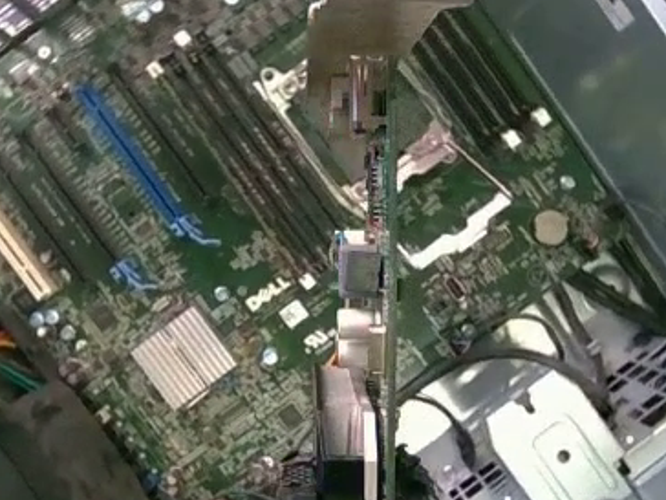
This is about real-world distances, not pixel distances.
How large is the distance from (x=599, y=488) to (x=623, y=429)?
1.45 inches

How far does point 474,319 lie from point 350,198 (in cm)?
9.8

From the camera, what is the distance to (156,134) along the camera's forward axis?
38.9 centimetres

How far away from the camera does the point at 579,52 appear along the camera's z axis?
0.34m

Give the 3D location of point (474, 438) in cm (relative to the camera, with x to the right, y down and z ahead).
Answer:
(8.3, 11.0, 42.1)

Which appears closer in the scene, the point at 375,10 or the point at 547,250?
the point at 375,10

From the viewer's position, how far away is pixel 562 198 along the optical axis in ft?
1.35

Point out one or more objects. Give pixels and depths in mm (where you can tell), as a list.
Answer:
- gpu (366, 317)
- green motherboard (194, 226): 395 mm
- drive cage (613, 445): 333 mm

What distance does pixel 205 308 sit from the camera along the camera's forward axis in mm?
401

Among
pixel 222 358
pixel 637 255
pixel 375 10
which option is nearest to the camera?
pixel 375 10

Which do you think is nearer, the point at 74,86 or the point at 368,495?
the point at 368,495

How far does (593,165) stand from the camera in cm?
40.8

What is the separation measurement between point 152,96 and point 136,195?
0.06 m

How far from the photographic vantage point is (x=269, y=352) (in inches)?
15.59

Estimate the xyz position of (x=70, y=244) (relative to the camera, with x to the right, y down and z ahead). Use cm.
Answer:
(-14.6, -0.3, 39.7)

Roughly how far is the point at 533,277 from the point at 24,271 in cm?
28.1

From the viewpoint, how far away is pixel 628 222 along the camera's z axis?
1.354 ft

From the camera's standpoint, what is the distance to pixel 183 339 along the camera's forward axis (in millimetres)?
394
